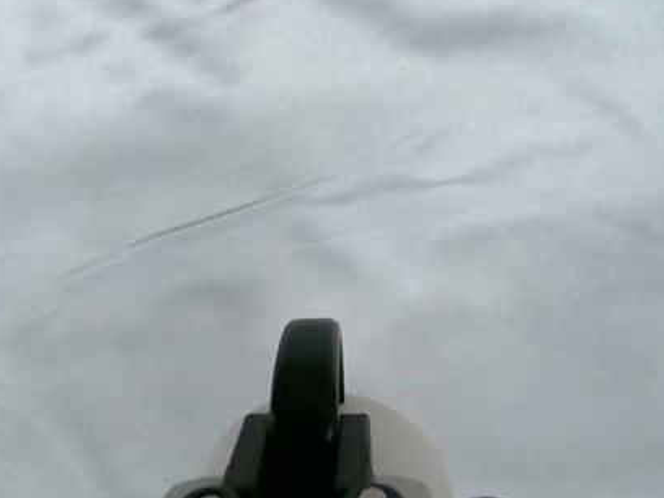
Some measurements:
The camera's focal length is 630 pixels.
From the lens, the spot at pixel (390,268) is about 0.273 metres away.
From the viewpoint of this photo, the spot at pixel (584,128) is 0.249 metres away.
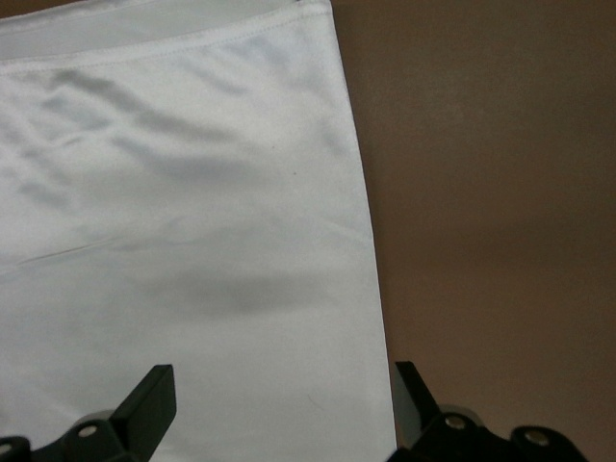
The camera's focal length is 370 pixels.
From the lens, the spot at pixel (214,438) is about 0.338 metres away.
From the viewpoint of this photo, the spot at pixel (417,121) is 0.267 metres away.
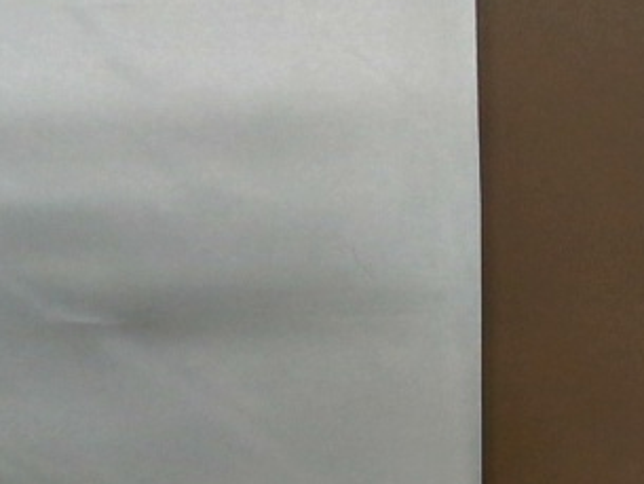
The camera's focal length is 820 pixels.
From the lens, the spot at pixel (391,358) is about 0.473 metres away.
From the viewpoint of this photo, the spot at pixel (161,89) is 0.456 metres away.
